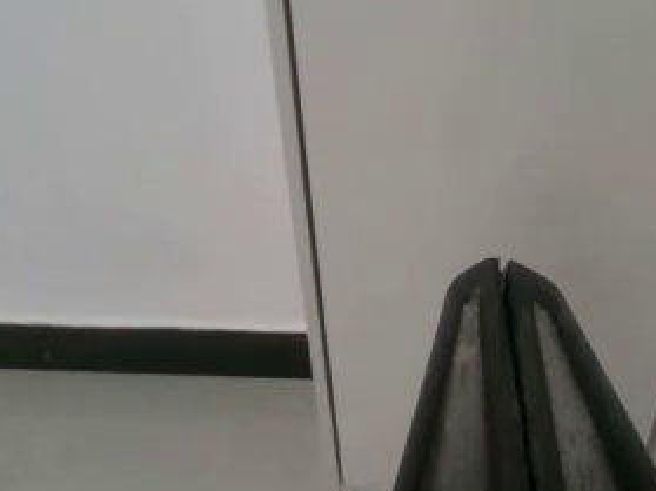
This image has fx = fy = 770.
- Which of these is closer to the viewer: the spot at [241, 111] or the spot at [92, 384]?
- The spot at [241, 111]
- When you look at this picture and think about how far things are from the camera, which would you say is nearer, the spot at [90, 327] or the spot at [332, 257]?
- The spot at [332, 257]
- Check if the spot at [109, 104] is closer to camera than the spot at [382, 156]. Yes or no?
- No
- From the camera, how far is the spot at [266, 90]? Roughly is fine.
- 66 centimetres
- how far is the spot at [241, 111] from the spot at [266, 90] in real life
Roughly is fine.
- 3 centimetres
